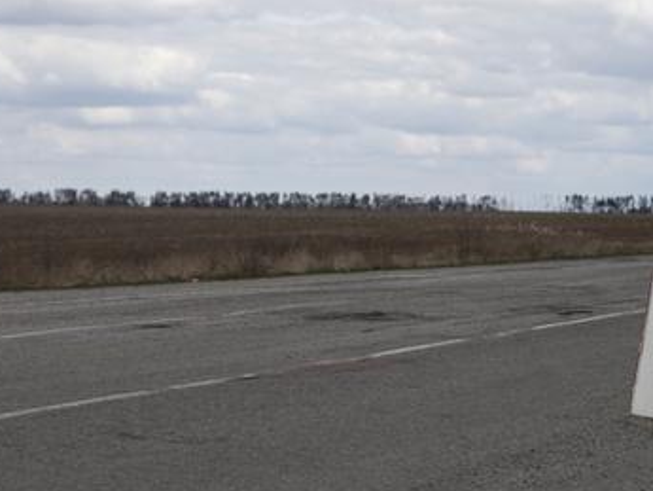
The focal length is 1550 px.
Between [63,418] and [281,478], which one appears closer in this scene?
[281,478]

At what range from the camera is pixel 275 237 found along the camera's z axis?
70.2 metres

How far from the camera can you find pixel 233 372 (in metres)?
13.1

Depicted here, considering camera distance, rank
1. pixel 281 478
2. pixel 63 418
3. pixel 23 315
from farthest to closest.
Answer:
pixel 23 315 > pixel 63 418 > pixel 281 478

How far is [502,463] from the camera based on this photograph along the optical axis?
8.94 metres

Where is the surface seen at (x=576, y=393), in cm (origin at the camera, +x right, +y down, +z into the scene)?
(198, 117, 1218)

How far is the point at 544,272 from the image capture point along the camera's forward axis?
34.5 meters

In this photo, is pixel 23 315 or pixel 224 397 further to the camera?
pixel 23 315

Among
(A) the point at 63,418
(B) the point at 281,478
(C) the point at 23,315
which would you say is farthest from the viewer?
(C) the point at 23,315

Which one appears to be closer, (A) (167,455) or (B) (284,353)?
(A) (167,455)

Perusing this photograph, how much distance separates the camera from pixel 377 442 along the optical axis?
31.4 ft

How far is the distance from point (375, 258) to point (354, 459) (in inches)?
1211

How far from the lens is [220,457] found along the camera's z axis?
8975mm

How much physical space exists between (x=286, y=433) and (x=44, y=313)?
10.2 meters

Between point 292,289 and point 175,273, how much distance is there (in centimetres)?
602

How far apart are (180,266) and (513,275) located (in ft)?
23.5

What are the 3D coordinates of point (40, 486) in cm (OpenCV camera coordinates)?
(-144, 123, 809)

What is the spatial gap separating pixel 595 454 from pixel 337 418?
194cm

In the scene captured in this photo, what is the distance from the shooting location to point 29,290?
25.5 metres

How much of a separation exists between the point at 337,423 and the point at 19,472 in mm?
2496

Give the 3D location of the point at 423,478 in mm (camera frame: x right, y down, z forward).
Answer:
(522, 1270, 8406)

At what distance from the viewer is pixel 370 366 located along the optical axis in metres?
13.7

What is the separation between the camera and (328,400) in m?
11.4
